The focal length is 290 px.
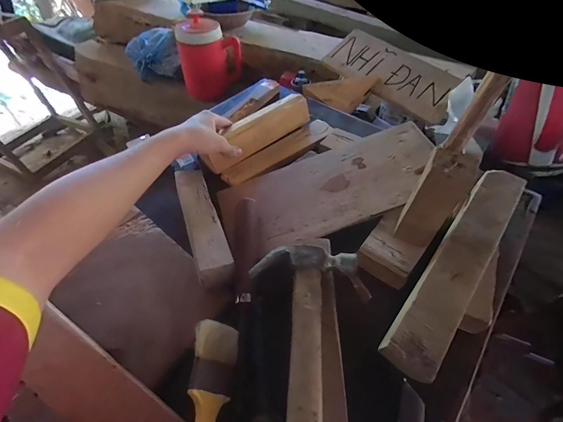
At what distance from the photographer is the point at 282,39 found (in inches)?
39.06

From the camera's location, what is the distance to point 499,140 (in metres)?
0.65

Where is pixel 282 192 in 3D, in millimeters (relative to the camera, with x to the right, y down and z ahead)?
(2, -29, 447)

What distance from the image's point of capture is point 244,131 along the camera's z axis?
503 mm

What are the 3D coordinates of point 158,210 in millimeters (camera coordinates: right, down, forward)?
(-208, 0, 485)

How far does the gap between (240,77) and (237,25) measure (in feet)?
0.65

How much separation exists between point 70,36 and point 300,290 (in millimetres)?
1944

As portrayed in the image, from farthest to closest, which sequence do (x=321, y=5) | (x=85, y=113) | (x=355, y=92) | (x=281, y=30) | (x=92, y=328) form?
(x=85, y=113) → (x=321, y=5) → (x=281, y=30) → (x=355, y=92) → (x=92, y=328)

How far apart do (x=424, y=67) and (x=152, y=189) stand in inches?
26.52

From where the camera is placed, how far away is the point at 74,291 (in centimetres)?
35.6

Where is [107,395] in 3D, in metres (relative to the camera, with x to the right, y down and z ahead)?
(-0.161, 0.171, 0.266)

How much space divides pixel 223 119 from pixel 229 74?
58.5cm

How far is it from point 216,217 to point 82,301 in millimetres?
188

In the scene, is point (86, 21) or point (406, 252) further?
point (86, 21)

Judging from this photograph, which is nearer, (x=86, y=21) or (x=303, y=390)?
(x=303, y=390)

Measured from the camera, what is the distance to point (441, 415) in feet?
0.97

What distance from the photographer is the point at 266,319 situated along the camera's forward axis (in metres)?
0.34

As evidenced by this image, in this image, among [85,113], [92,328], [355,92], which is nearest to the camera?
[92,328]

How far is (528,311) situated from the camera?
2.938 feet

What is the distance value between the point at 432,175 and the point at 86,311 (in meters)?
0.42

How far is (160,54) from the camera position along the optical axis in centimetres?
101.3

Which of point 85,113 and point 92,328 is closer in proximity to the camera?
point 92,328

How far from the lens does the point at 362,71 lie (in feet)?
2.38
